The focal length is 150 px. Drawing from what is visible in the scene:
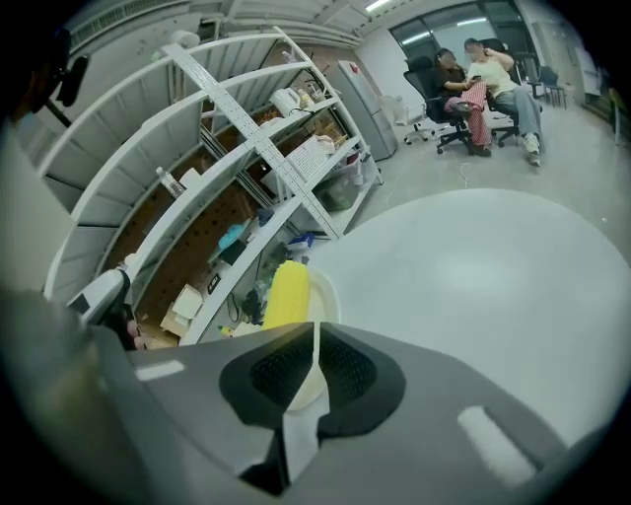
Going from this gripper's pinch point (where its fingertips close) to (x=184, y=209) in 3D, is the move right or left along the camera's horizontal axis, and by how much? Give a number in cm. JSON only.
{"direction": "left", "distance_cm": 57.5}

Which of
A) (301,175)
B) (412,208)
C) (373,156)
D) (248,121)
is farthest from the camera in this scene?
(373,156)

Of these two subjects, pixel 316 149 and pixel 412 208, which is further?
pixel 316 149

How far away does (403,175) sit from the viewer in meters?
1.342

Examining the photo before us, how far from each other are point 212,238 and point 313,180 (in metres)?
0.915

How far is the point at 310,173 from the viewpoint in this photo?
2.941 ft

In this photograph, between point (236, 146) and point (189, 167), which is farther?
point (236, 146)

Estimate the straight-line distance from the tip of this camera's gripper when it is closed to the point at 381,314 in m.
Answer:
0.072

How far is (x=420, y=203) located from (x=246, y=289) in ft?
4.456

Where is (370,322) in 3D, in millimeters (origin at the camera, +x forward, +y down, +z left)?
(130, 69, -50)

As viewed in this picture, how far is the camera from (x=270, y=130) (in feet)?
2.250

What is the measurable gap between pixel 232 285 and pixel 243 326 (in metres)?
0.219

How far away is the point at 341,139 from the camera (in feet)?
3.802

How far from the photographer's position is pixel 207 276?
3.521 ft

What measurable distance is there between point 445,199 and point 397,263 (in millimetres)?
118

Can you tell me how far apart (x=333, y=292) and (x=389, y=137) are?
8.002ft

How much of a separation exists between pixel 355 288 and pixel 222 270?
0.853 meters

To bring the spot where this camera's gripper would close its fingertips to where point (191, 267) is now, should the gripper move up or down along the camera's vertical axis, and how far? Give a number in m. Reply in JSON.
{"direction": "down", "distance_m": 0.088}

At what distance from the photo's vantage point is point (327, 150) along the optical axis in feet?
3.257

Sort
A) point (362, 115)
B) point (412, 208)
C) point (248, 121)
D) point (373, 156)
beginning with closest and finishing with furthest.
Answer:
point (412, 208) < point (248, 121) < point (362, 115) < point (373, 156)

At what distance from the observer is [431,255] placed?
0.432ft

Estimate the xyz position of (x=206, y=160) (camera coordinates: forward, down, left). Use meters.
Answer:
(0.950, -0.742, 0.912)

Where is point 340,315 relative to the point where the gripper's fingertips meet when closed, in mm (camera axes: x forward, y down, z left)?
(45, 17, -32)

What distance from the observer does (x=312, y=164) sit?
2.961ft

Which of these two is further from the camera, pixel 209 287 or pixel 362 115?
pixel 362 115

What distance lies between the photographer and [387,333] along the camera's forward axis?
0.114 m

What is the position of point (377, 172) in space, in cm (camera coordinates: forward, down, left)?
(136.9, -80.2, -61.2)
